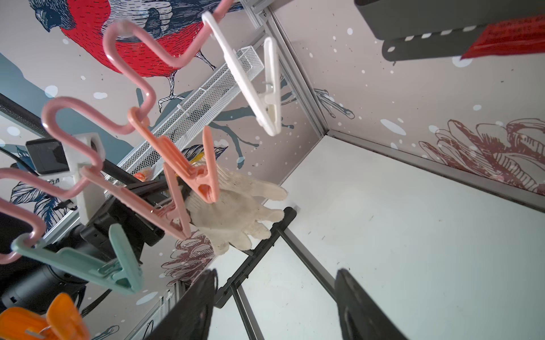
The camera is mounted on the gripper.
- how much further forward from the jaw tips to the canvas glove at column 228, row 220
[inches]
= 6.2
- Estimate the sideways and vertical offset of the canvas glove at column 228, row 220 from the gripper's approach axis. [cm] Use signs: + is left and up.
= +6.9, -10.3
